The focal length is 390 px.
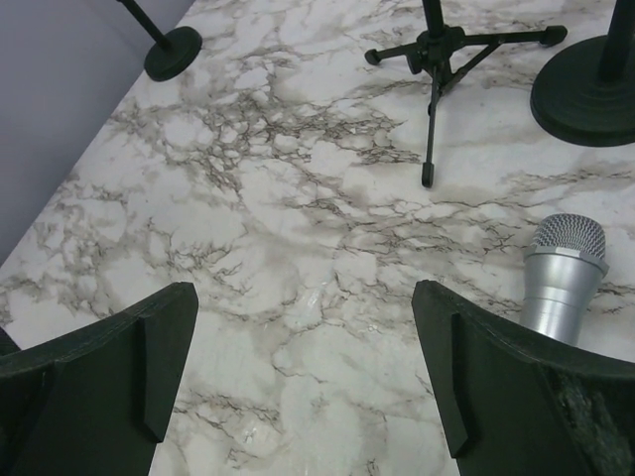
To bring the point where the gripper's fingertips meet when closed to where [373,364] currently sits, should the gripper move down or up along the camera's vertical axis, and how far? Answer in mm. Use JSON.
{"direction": "down", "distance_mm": 79}

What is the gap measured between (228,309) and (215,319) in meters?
0.017

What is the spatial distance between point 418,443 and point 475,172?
22.6 cm

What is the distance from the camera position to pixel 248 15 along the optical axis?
61.2cm

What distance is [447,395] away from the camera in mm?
113

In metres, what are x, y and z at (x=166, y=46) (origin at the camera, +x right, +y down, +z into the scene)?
(-0.250, -0.316, 0.627)

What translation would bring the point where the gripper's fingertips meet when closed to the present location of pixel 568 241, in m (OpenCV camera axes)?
(0.165, -0.019, 0.099)

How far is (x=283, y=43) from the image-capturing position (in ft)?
1.778

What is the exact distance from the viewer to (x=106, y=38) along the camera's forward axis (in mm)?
655

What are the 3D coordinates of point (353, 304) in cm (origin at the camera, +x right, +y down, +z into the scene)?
(2.9, 5.6, 33.6)

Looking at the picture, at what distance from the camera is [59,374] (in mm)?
71

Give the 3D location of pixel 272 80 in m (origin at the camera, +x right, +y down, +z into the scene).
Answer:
(-0.063, -0.211, 0.515)

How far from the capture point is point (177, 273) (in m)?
0.434

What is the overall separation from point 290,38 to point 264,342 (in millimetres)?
418

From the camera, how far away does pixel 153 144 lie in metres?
0.563

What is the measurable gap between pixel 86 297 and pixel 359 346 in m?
0.360

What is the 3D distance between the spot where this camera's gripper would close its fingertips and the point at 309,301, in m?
0.208

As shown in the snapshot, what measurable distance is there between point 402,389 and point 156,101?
559mm

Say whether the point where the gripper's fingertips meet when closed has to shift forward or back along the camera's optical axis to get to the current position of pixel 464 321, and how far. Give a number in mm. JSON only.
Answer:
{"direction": "back", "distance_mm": 50}

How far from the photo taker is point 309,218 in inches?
15.51

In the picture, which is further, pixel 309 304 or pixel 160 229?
pixel 160 229

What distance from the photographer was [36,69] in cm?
58.9

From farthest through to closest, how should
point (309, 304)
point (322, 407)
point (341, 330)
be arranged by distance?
point (309, 304)
point (341, 330)
point (322, 407)

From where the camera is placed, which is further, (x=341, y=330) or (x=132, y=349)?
(x=341, y=330)

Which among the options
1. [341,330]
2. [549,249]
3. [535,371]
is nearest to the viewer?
[535,371]

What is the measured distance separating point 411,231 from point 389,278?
0.046m
